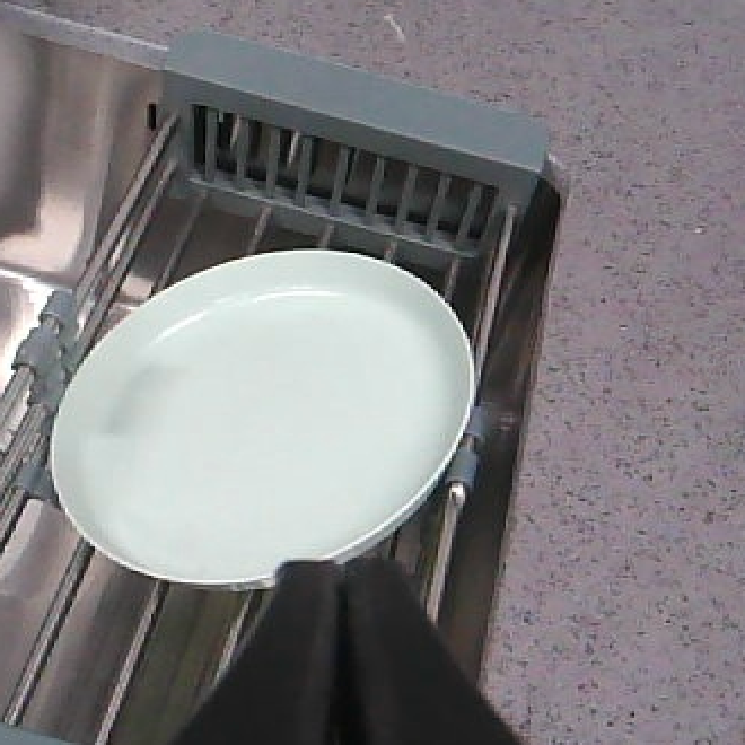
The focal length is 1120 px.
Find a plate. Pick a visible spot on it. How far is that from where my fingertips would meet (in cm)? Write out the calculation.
Where the fingertips would meet: at (347, 640), depth ~ 12.0 cm
Plate: at (269, 414), depth ~ 48.6 cm
Forward = object depth - fingertip depth = 48.6 - 12.0 = 36.6 cm
Right of the fingertips ~ -3.4 cm
Down from the fingertips ~ -0.7 cm
Total distance = sqrt(forward**2 + right**2 + down**2) = sqrt(36.6**2 + (-3.4)**2 + (-0.7)**2) = 36.8 cm
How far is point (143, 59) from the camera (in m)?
0.559
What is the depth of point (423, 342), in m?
0.484
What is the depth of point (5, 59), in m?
0.578
